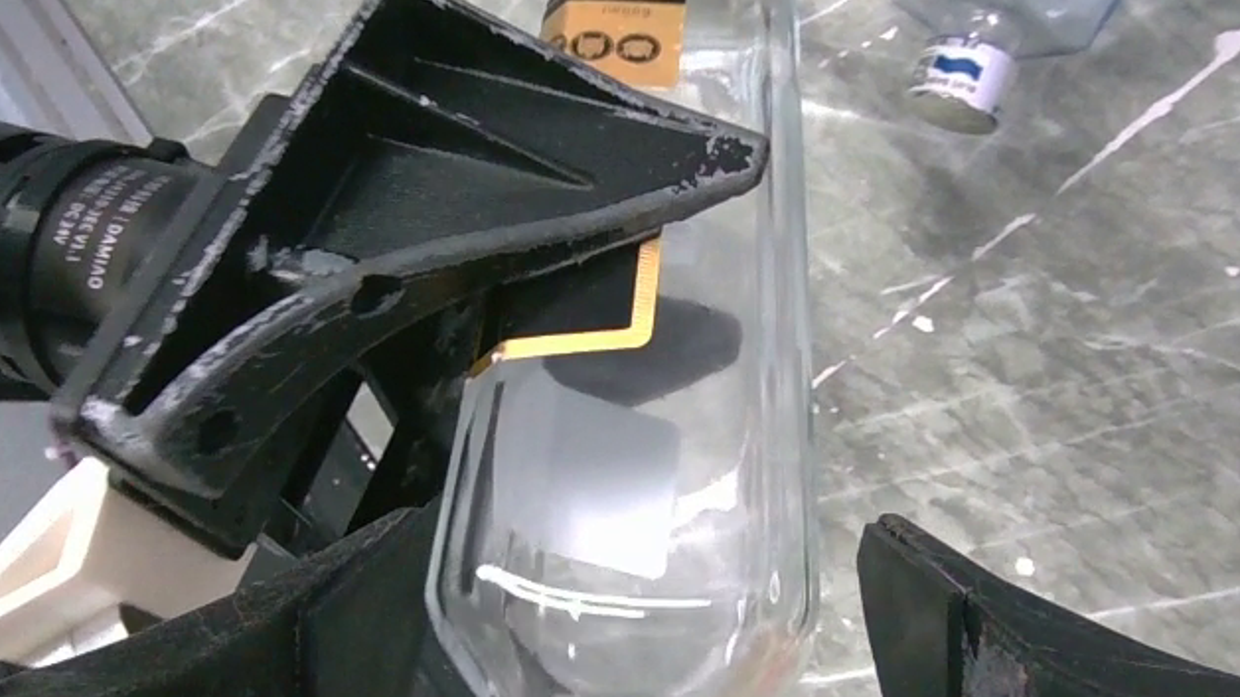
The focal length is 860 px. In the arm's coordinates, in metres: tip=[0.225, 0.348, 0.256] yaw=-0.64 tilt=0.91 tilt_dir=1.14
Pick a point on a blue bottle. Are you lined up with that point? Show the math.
Blue bottle: at (1007, 6)
Where the gripper would land if lowered straight down: (812, 472)
Offset right in the image ≈ 0.075 m
Offset up in the image ≈ 0.161 m
Image right, in the arm's axes = (cos(yaw), sin(yaw)) = (cos(-0.64), sin(-0.64)) = (0.802, -0.597)
Image up, in the arm's axes = (-sin(yaw), cos(yaw)) = (0.597, 0.802)
Move = offset right × image right + offset up × image up = 0.075 × (0.802, -0.597) + 0.161 × (0.597, 0.802) = (0.156, 0.084) m
New position = tip + move = (0.225, 0.348) + (0.156, 0.084) = (0.381, 0.432) m
Length of the move = √(0.156² + 0.084²) = 0.177 m
Lined up (within 0.02 m)? 0.177 ≥ 0.02, so no
